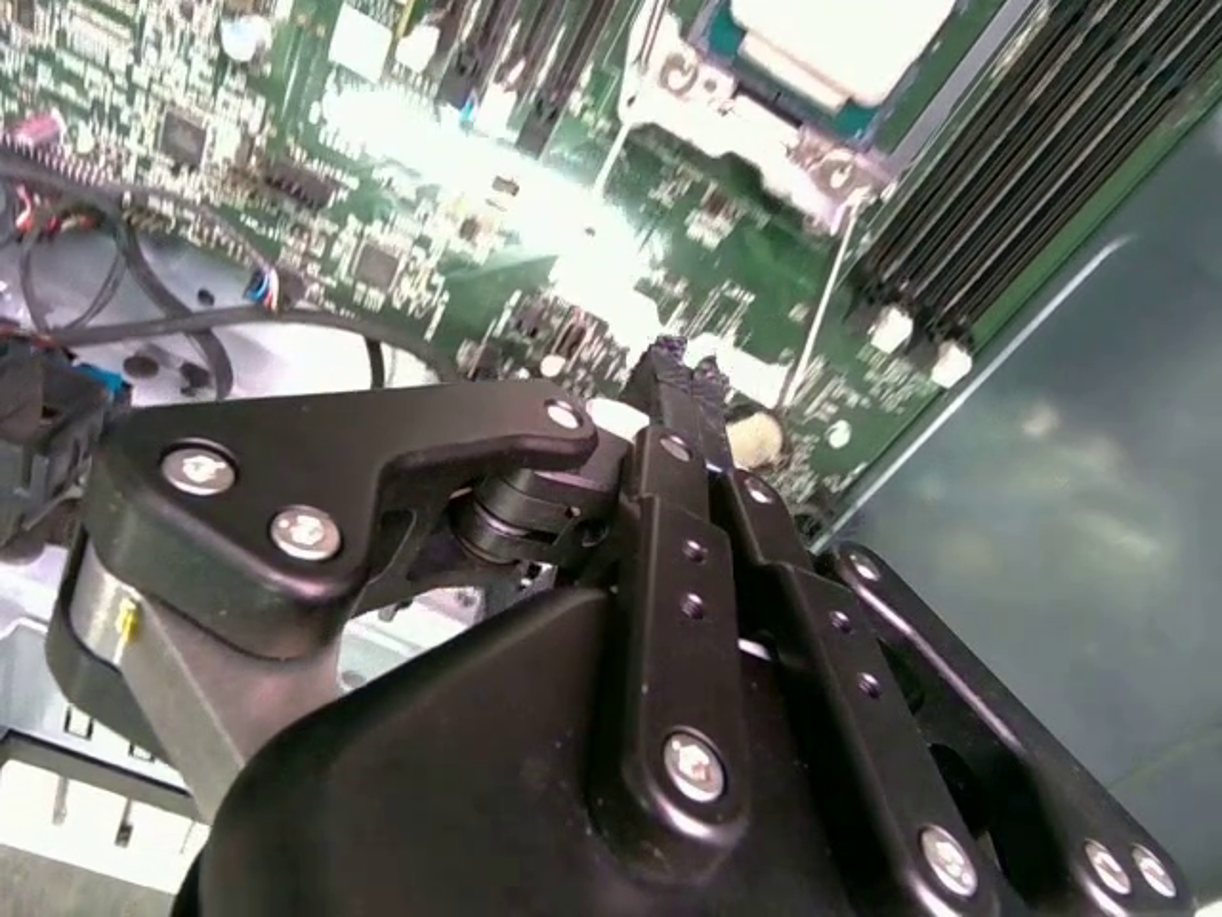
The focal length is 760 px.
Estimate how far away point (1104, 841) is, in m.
0.083
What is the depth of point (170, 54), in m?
0.189
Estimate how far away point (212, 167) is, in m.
0.205
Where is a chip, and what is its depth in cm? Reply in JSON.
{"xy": [184, 138], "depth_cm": 20.1}
